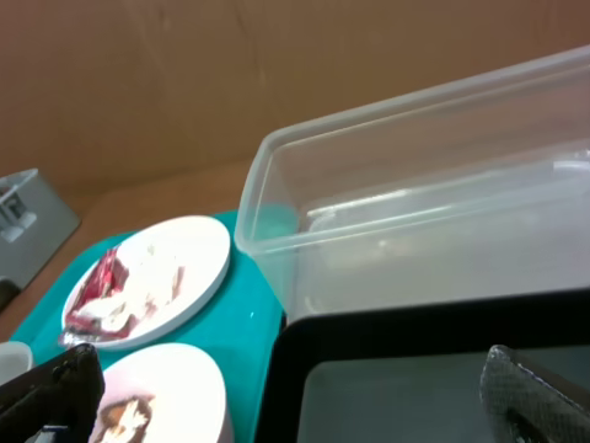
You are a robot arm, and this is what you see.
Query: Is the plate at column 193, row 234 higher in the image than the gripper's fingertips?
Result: Yes
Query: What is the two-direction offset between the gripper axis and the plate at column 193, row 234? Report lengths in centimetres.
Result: Left 11.7 centimetres, then down 14.1 centimetres
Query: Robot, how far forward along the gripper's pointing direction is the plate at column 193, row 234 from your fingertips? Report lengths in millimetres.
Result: Around 351 millimetres
